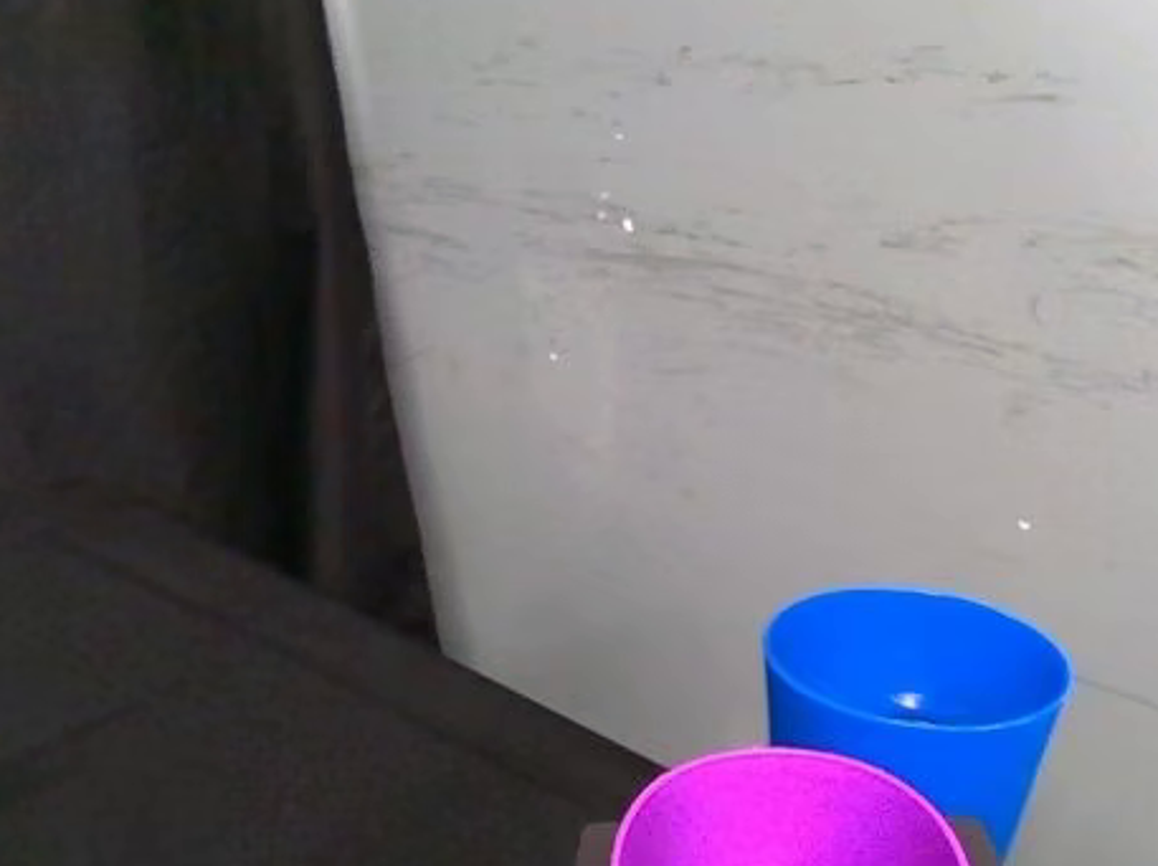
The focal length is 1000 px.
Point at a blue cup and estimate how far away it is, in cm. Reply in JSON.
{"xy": [941, 690], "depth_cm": 23.1}
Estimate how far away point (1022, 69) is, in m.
0.510
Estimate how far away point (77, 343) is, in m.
0.717
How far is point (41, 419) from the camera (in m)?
0.714
